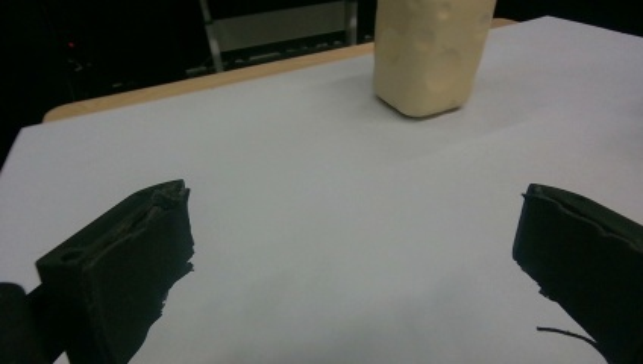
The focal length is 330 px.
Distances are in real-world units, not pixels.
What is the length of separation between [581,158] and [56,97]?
4.913 ft

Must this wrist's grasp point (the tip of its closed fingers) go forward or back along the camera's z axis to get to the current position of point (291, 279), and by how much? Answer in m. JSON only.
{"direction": "forward", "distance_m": 0.080}

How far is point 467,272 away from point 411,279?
0.111 feet

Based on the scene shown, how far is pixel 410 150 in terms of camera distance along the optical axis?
288mm

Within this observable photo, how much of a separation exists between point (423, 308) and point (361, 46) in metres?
0.488

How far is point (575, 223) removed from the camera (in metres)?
0.072

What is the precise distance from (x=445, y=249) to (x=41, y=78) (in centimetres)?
145.0

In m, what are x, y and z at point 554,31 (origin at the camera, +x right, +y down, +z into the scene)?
(0.365, -0.238, 0.512)

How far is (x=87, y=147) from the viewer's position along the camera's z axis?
312 millimetres

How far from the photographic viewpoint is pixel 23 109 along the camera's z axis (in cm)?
110.0

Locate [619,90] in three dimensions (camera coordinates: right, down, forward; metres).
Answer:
(0.326, -0.101, 0.358)

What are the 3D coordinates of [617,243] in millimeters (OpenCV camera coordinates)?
(58, 12, 64)

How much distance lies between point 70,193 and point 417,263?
10.61 inches

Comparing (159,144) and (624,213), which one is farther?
(159,144)

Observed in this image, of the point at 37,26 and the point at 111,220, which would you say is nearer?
the point at 111,220

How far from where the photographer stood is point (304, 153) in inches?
11.41

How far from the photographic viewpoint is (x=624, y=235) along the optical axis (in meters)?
0.064

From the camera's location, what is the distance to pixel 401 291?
185mm

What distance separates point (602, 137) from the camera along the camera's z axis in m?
0.292

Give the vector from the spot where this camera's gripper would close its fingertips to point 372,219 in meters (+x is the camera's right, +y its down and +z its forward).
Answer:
(0.025, 0.018, 0.115)

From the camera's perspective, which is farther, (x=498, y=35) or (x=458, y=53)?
(x=498, y=35)

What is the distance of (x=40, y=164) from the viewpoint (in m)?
0.293

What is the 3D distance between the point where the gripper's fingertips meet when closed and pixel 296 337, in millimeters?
93

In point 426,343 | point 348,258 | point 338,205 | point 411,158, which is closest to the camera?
point 426,343

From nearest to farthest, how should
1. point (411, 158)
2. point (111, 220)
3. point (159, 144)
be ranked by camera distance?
point (111, 220), point (411, 158), point (159, 144)

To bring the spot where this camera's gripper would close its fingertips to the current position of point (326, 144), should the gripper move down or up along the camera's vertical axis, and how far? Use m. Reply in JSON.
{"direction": "up", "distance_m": 0.042}

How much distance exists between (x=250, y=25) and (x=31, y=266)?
1.648m
